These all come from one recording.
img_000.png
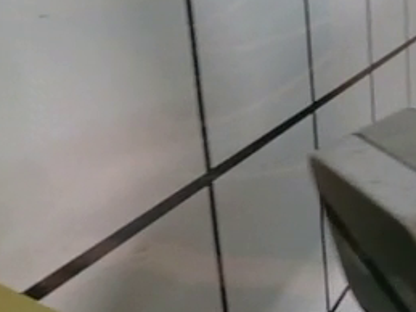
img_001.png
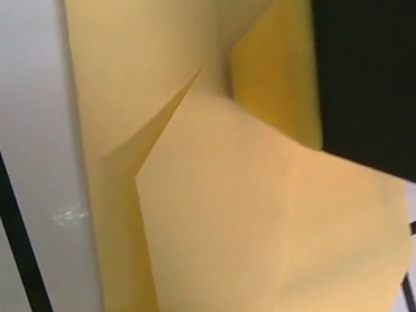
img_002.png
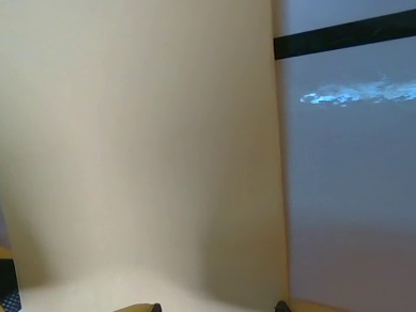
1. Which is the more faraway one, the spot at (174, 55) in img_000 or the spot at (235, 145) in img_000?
Between the spot at (235, 145) in img_000 and the spot at (174, 55) in img_000, the one that lies farther from the camera is the spot at (235, 145) in img_000.
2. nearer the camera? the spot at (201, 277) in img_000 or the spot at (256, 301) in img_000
Of the spot at (201, 277) in img_000 and the spot at (256, 301) in img_000, nearest the camera position is the spot at (201, 277) in img_000.
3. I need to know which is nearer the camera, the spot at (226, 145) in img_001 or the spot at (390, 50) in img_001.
Out of the spot at (226, 145) in img_001 and the spot at (390, 50) in img_001, closest to the camera is the spot at (390, 50) in img_001.
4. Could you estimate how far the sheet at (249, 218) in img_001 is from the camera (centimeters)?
The sheet at (249, 218) in img_001 has a depth from the camera of 13.9 centimeters.
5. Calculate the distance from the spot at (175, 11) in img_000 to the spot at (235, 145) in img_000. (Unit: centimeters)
The straight-line distance between the spot at (175, 11) in img_000 and the spot at (235, 145) in img_000 is 5.3 centimeters.
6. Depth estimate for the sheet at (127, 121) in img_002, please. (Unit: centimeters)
The z-distance from the camera to the sheet at (127, 121) in img_002 is 10.4 centimeters.
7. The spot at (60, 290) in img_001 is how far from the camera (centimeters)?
The spot at (60, 290) in img_001 sits 12.0 centimeters from the camera.
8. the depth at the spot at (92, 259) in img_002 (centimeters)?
Looking through the camera, the spot at (92, 259) in img_002 is about 12.8 centimeters away.
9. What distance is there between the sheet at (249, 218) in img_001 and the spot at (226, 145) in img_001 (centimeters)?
A straight line from the sheet at (249, 218) in img_001 to the spot at (226, 145) in img_001 would be 2.1 centimeters long.
